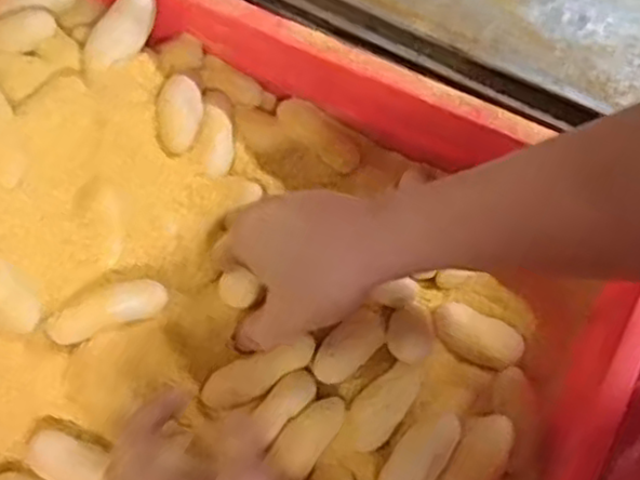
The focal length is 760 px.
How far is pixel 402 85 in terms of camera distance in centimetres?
48.9

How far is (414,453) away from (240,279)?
0.154 m

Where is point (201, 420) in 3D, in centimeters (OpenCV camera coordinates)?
(-7.9, 12.0, 50.6)

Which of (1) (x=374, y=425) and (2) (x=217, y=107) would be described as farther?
(2) (x=217, y=107)

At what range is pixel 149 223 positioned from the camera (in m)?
0.512

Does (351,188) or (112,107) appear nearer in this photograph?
(112,107)

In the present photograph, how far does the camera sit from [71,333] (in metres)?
0.474

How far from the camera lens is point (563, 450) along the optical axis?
0.488 m

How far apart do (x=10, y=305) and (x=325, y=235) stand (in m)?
0.199

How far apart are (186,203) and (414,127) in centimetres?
16.5

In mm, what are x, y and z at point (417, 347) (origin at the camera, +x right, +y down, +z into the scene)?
(61, 67, 474)

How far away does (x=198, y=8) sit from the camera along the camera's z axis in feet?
1.700

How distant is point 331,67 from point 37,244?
22.2 cm

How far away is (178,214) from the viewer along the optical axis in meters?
0.522

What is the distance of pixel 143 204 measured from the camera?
51.2 cm

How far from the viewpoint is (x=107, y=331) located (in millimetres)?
482

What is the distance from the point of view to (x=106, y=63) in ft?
1.732

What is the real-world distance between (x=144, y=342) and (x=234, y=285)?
69 millimetres

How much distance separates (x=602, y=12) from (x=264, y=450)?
0.375m

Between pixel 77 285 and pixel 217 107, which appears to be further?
pixel 217 107

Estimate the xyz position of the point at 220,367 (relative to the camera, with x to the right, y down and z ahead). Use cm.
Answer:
(-6.7, 8.5, 50.7)
